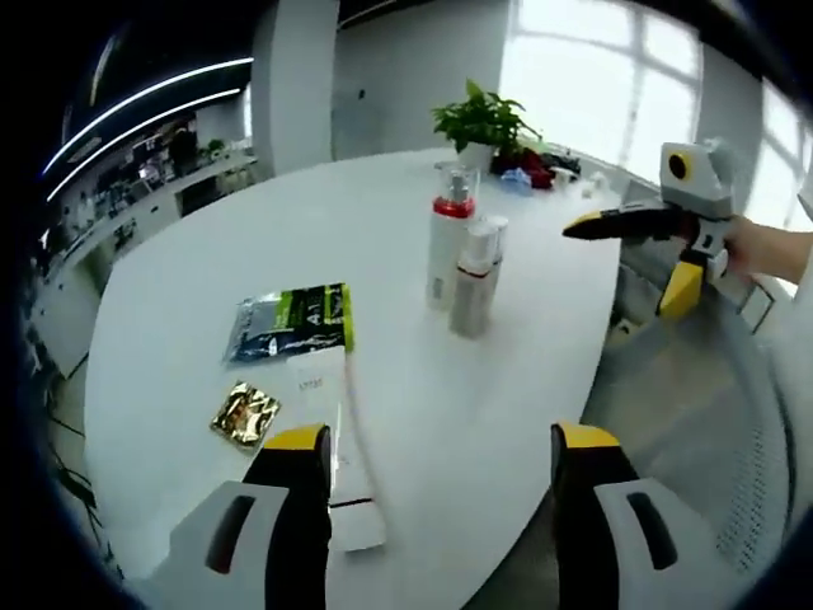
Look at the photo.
Give me the width of the smaller white bottle seen at <473, 282>, please. Reply in plain English.

0.031 m wide.

